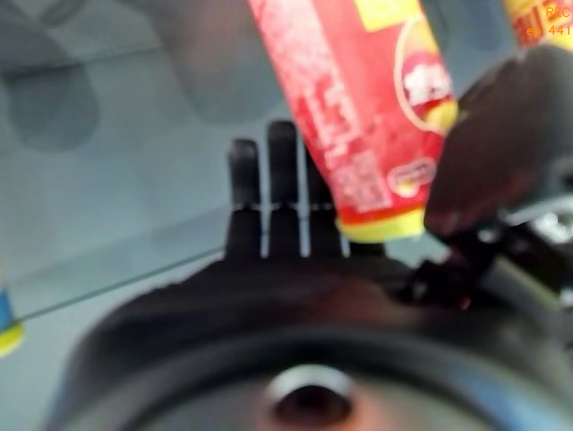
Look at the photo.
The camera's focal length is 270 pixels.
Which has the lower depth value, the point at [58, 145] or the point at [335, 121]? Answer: point at [335, 121]
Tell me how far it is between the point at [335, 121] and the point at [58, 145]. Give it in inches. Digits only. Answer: 10.7
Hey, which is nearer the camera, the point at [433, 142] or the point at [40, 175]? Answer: point at [433, 142]
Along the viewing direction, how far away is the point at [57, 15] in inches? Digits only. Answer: 6.5
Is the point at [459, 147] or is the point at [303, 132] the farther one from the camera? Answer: point at [303, 132]
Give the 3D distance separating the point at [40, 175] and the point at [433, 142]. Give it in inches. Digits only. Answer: 11.9
